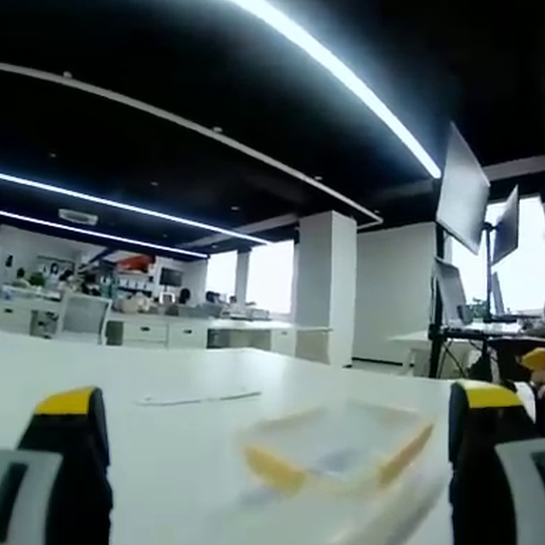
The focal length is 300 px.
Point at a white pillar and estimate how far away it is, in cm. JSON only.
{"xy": [328, 236], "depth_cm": 492.1}
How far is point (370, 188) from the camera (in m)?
4.346
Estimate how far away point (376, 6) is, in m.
1.490
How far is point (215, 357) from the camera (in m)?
1.073
